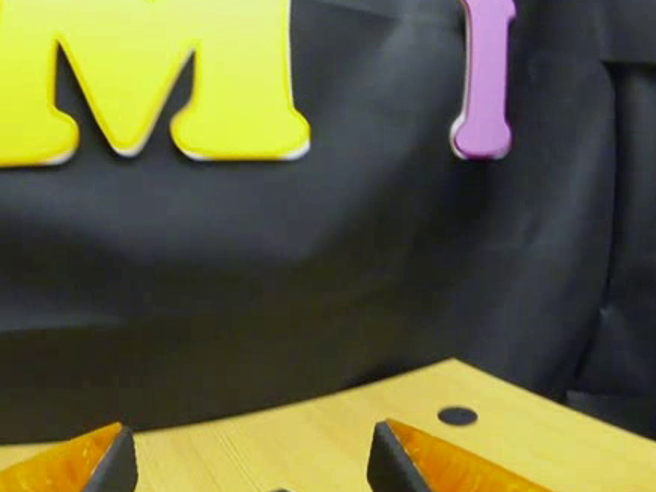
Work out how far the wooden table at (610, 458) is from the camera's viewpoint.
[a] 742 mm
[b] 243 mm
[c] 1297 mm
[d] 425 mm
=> [d] 425 mm
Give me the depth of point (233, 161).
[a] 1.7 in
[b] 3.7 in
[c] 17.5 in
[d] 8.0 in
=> [c] 17.5 in
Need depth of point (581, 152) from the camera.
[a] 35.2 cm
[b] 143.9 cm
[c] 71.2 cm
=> [c] 71.2 cm
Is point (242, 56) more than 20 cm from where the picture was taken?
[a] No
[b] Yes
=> [b] Yes
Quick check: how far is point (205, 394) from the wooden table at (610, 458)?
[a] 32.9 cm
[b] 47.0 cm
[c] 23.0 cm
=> [b] 47.0 cm
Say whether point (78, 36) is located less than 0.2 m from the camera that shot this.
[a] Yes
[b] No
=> [b] No
